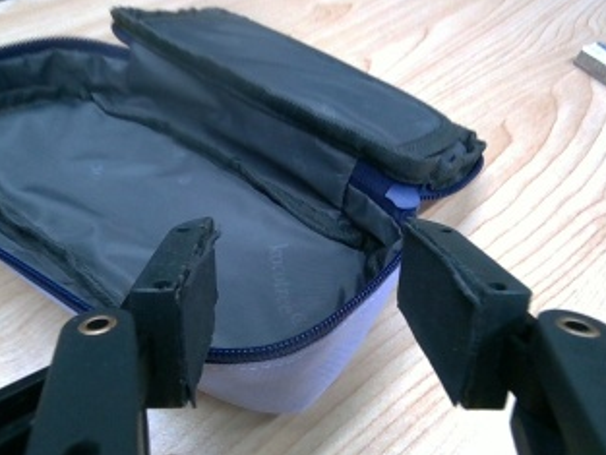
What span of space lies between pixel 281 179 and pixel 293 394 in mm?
101

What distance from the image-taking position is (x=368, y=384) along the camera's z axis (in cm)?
16.2

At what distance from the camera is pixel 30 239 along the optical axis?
172 millimetres

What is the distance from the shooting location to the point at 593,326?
2.76 inches

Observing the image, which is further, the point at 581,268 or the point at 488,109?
the point at 488,109

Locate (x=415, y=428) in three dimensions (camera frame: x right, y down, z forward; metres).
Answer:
(0.040, 0.073, 0.155)

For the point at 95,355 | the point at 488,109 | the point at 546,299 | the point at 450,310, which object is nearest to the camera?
the point at 95,355

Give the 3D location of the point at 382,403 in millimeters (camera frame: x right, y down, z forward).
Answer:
(29, 65, 159)

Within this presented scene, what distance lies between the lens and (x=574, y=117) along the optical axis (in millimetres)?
267

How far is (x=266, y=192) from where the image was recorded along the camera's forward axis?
0.204 meters

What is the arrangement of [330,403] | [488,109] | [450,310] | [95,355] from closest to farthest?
1. [95,355]
2. [450,310]
3. [330,403]
4. [488,109]

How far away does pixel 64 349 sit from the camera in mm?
60

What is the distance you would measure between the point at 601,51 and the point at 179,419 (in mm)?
335

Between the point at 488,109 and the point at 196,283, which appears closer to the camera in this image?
the point at 196,283

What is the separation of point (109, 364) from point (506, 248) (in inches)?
7.55

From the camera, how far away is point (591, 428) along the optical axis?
5.2cm

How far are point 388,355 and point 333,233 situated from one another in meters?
0.057

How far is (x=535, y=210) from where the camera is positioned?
22.0 centimetres

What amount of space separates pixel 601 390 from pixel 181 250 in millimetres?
71

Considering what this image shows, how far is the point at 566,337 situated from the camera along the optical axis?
67mm

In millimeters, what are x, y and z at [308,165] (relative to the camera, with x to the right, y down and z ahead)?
(2, -29, 196)

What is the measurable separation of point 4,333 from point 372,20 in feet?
1.020

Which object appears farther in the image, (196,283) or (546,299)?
(546,299)
